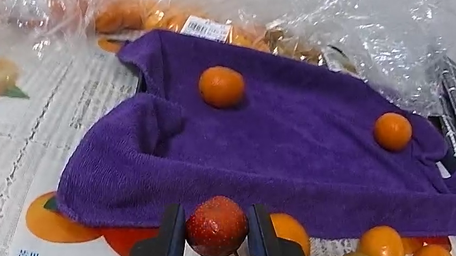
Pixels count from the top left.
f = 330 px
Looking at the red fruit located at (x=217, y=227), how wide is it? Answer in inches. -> roughly 0.8 in
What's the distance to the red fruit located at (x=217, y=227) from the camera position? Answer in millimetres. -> roughly 108 mm
